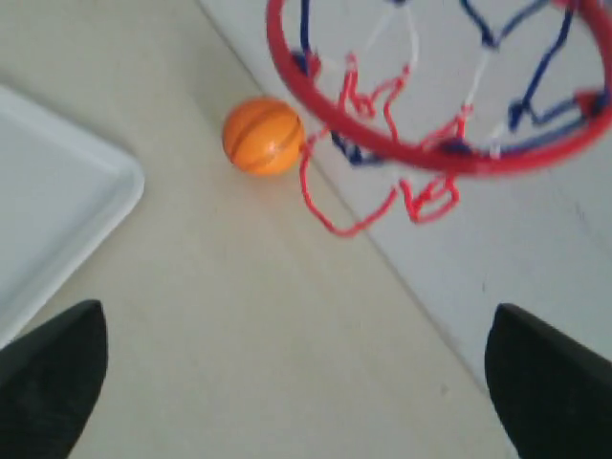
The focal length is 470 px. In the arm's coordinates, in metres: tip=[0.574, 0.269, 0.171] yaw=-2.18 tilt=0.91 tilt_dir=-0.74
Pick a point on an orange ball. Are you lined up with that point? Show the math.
Orange ball: pixel (264, 129)
Going straight down, the gripper lands at: (243, 425)
Gap right in the image: about -0.003 m
Gap up in the image: about 0.179 m
Image right, in the arm's axes = (cos(yaw), sin(yaw)) = (cos(-2.18), sin(-2.18)) = (-0.572, -0.820)
Image up, in the arm's axes = (-sin(yaw), cos(yaw)) = (0.820, -0.572)
Move = gap right * image right + gap up * image up = -0.003 * (-0.572, -0.820) + 0.179 * (0.820, -0.572) = (0.148, -0.100) m
Goal = tip + move = (0.574, 0.269) + (0.148, -0.100) = (0.722, 0.169) m
Distance to move = sqrt(0.148^2 + (-0.100)^2) = 0.179 m
Lined up (within 0.02 m)? 0.179 >= 0.02, so no
